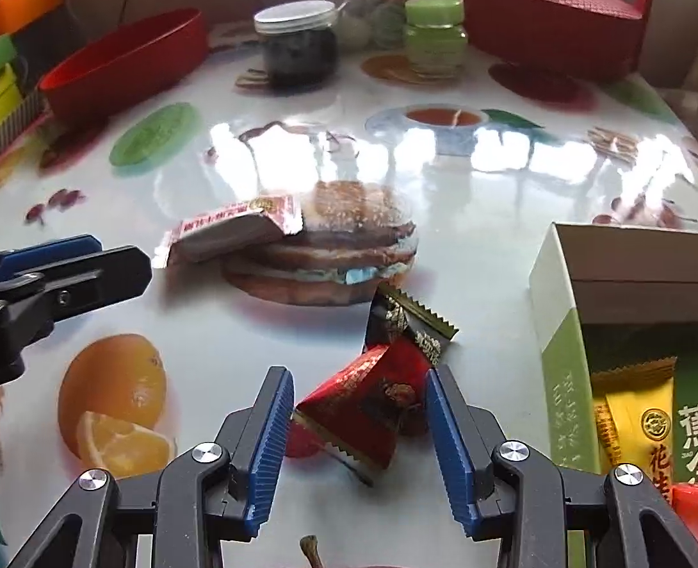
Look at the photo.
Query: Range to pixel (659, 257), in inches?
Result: 5.4 in.
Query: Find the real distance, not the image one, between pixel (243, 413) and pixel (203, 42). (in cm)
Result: 43.5 cm.
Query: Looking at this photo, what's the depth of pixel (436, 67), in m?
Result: 0.288 m.
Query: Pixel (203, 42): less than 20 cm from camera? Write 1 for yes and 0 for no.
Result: 0
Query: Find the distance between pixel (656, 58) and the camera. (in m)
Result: 0.402 m.
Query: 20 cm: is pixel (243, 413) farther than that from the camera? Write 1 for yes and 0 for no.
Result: 0
